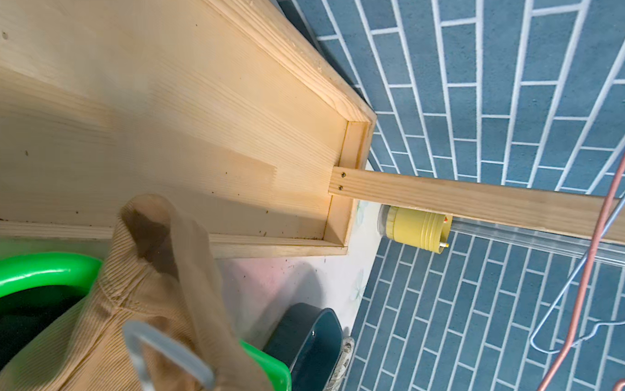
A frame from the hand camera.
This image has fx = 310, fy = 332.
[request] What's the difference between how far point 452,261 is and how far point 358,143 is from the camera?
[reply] 27.4 centimetres more distance.
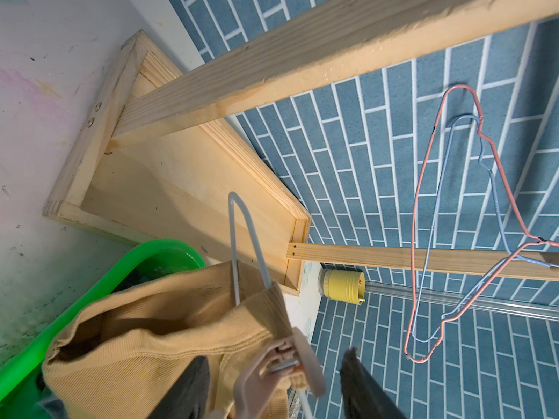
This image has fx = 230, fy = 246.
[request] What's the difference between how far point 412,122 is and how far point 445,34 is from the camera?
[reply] 31.7 centimetres more distance.
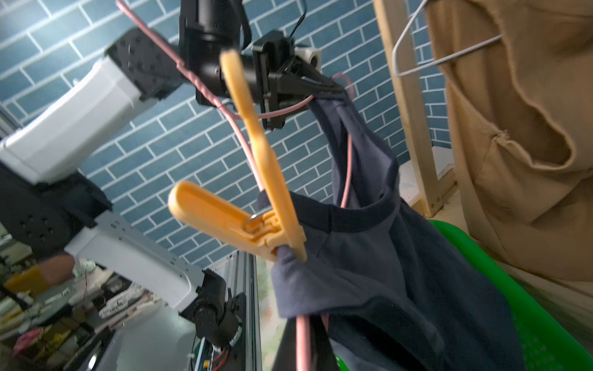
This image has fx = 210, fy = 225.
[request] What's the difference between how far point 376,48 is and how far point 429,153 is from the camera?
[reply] 21.7 centimetres more distance.
